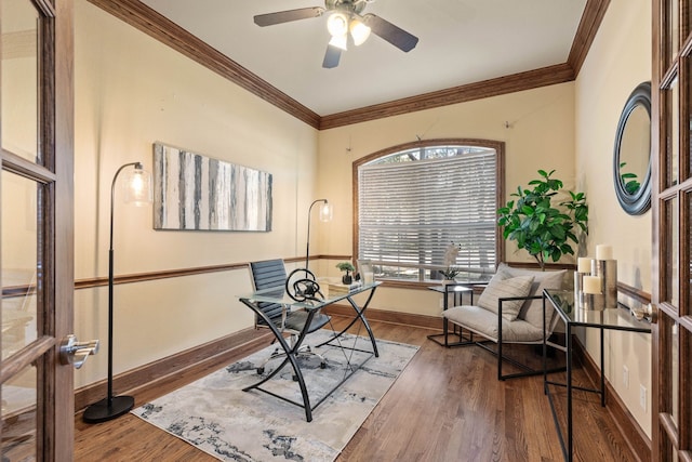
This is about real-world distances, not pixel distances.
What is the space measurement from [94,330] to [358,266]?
2.94 metres

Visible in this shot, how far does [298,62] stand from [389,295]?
3000 millimetres

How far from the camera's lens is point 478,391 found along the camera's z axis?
2.40 metres

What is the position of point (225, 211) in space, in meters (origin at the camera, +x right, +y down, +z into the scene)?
(-1.22, -0.20, 3.18)

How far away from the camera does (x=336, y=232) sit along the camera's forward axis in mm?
4656

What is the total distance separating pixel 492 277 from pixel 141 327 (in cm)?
331

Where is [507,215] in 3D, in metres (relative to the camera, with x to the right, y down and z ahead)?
(1.66, -0.16, 3.22)

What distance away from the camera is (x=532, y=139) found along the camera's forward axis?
348 centimetres

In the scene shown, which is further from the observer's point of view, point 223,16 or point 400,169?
point 400,169

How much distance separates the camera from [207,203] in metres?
2.98

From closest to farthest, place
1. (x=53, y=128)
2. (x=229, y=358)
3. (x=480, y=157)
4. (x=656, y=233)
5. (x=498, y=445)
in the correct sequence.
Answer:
(x=53, y=128), (x=656, y=233), (x=498, y=445), (x=229, y=358), (x=480, y=157)

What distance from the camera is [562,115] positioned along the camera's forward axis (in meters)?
3.32

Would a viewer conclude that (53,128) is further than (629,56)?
No

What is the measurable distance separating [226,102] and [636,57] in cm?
326

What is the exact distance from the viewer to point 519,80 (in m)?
3.47

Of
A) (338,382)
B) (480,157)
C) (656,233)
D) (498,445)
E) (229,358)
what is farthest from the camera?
(480,157)

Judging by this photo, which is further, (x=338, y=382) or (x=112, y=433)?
(x=338, y=382)

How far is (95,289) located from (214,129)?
174 cm

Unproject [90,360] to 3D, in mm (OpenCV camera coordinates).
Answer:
(-1750, 888, 2145)

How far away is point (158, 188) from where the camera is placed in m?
2.58

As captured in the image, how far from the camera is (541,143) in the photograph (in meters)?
3.43

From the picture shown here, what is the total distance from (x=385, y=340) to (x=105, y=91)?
3.37 metres

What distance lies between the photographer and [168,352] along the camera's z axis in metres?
2.63
